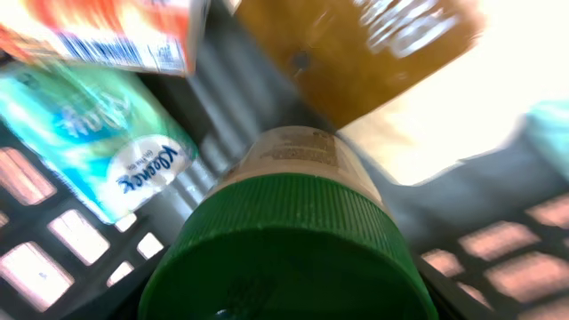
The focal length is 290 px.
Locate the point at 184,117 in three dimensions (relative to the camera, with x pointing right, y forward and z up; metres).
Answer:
(-0.055, 0.157, 0.024)

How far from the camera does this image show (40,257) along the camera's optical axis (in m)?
0.115

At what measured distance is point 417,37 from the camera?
8.8cm

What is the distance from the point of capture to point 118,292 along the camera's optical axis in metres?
0.061

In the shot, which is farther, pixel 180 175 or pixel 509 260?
pixel 180 175

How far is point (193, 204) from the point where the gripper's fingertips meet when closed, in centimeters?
10.0

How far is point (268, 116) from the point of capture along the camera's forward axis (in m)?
0.155

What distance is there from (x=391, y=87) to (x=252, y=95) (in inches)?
2.94

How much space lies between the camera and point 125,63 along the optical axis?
0.361 feet

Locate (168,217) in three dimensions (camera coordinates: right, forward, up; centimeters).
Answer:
(-7.1, 17.3, -3.4)

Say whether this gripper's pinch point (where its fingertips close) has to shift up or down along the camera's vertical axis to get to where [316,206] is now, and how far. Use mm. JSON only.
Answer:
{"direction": "up", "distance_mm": 25}

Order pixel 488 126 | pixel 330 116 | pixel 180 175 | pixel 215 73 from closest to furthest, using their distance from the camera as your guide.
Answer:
pixel 488 126, pixel 330 116, pixel 215 73, pixel 180 175

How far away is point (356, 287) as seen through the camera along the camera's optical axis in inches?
2.15

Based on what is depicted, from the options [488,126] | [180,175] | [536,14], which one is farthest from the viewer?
[180,175]

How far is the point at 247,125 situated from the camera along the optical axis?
0.157 metres

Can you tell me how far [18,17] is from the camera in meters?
0.095

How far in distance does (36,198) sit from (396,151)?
0.504ft

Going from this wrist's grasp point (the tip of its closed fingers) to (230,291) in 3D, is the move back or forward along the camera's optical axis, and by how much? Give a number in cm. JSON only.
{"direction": "back", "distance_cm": 3.9}

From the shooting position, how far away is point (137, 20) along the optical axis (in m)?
0.101

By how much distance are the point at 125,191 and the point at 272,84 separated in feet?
0.282

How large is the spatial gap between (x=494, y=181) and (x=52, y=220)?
0.721 feet

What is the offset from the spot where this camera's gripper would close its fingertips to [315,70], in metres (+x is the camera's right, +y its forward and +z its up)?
(0.013, 0.019, 0.070)

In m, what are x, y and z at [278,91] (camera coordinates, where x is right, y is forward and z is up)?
(-0.004, 0.149, 0.036)

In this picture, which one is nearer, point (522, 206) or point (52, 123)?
point (52, 123)

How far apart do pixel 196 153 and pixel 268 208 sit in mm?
104

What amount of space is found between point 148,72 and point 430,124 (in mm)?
133

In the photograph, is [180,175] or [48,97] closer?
[48,97]
